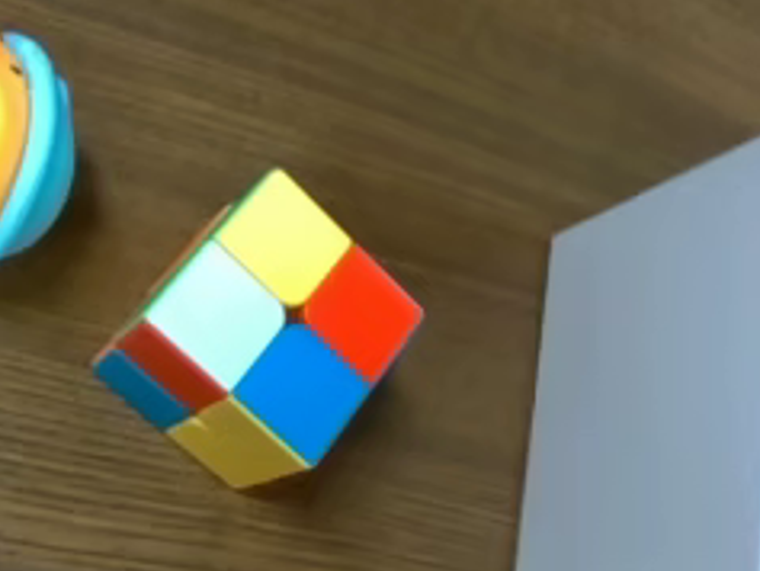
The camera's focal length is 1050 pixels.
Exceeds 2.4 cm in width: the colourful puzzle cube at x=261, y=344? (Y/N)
Y
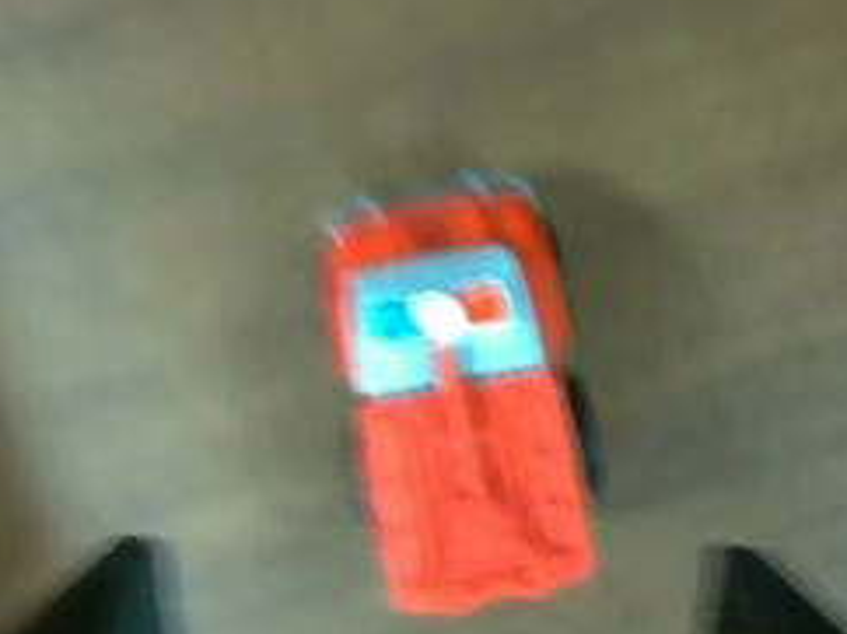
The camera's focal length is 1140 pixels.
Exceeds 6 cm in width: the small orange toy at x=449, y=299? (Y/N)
N
